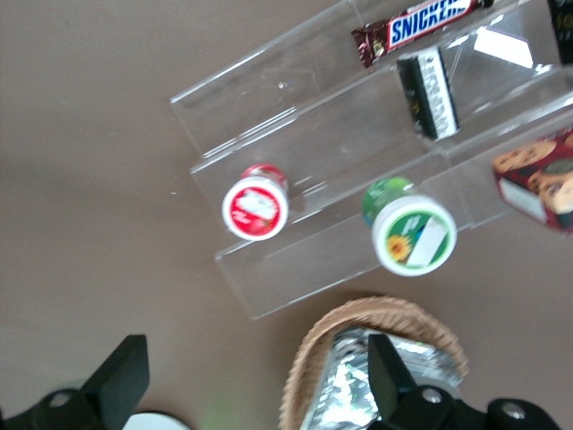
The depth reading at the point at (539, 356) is 561 millimetres.
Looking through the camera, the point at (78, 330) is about 573 millimetres away.
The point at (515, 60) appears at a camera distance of 425 millimetres.
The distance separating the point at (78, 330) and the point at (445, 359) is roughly 532 millimetres.
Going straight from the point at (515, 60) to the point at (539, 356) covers 426 millimetres.
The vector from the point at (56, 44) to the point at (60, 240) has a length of 259 millimetres.
